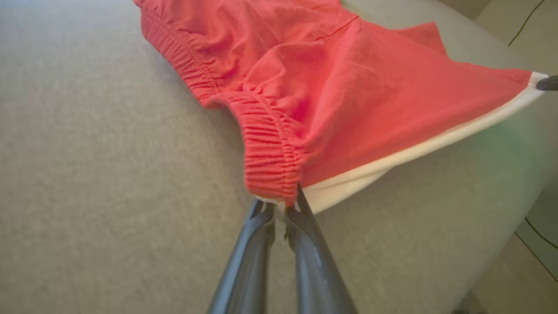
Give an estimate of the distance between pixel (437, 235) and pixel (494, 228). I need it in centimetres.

6.9cm

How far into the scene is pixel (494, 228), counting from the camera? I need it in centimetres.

17.2cm

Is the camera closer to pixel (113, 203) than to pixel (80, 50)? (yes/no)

yes

